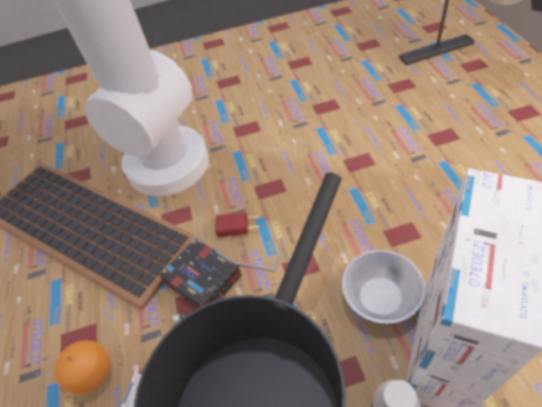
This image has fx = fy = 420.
Of the box at (483, 294) and the bowl at (383, 287), the camera is farther from the bowl.
Of the spot at (386, 209) and the spot at (182, 379), the one farther from the camera is the spot at (386, 209).
As the crow flies, the spot at (182, 379) to the box at (483, 294) is 35.3 centimetres.
